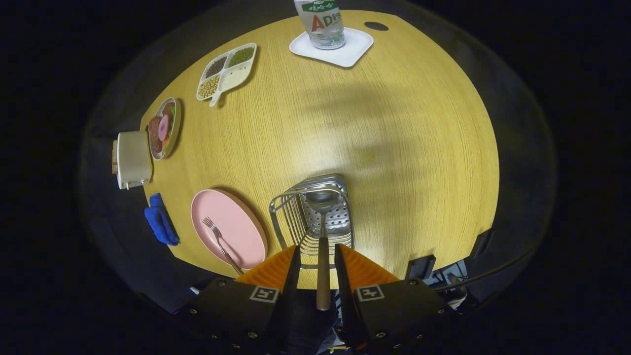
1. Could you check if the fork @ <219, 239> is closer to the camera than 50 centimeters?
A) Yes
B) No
A
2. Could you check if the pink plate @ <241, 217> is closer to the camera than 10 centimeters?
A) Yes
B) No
B
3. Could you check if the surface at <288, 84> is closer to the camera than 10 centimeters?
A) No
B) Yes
A
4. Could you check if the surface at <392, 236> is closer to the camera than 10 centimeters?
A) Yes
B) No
B
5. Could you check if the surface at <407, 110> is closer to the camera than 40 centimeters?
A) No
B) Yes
B
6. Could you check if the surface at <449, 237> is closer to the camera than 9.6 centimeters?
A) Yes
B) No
B
